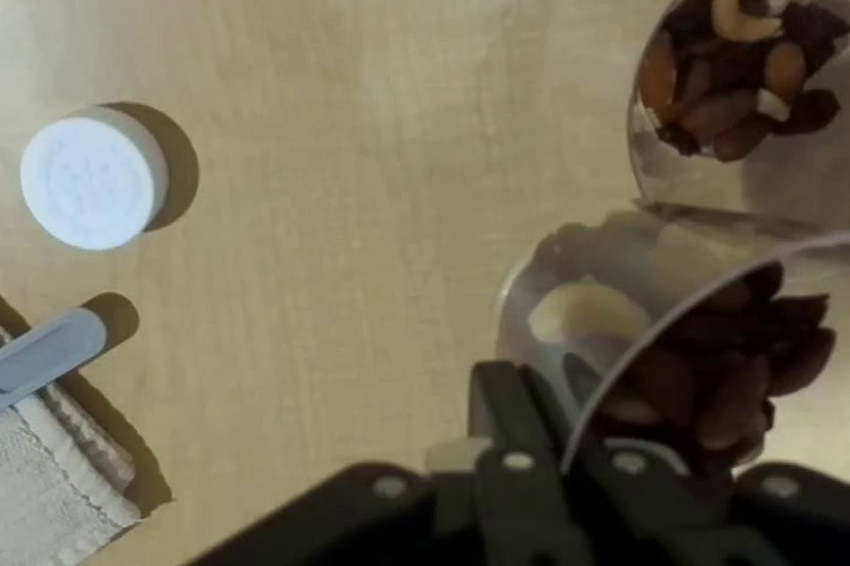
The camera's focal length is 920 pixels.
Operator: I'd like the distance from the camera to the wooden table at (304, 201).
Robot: It's about 12.2 inches away.
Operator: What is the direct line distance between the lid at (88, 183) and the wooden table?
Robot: I'd say 2.7 inches.
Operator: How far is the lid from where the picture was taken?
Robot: It's about 11.5 inches away.
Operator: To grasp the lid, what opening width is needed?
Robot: Somewhere near 1.9 inches.
